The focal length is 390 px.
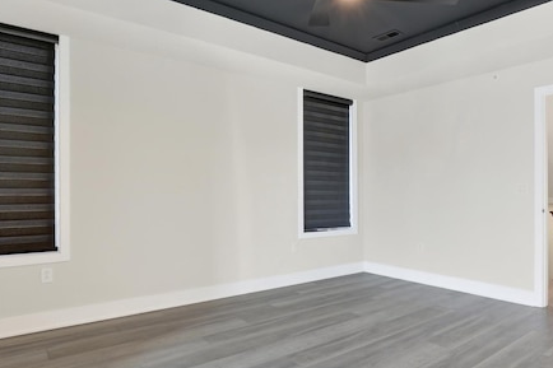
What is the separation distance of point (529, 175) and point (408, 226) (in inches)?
65.2

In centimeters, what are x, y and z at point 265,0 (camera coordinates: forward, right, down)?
(362, -8, -166)

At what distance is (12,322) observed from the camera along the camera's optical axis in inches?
132

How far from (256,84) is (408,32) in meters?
1.81

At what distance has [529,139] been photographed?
3740 millimetres

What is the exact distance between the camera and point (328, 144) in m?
5.46

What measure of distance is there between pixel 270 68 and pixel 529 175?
2940mm

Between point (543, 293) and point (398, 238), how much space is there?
1.88 meters

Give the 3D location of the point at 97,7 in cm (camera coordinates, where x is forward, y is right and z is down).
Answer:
(316, -133, -133)

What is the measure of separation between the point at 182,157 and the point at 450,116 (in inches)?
123

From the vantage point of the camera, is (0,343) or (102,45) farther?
(102,45)

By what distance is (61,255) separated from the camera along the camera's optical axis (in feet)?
11.6

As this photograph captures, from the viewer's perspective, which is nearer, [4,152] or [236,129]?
[4,152]

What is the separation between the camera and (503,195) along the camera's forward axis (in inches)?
156

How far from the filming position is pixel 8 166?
3.45 metres

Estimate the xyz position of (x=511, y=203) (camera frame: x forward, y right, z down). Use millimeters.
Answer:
(3884, 2505, 201)

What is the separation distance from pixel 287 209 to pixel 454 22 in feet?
9.12

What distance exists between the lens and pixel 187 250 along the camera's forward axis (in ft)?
13.7

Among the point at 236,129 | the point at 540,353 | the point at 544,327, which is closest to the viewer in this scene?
the point at 540,353

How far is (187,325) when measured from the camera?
3.45m

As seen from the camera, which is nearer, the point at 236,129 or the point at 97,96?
the point at 97,96

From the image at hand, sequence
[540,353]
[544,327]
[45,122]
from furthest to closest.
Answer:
[45,122]
[544,327]
[540,353]

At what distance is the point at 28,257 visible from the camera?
3428mm
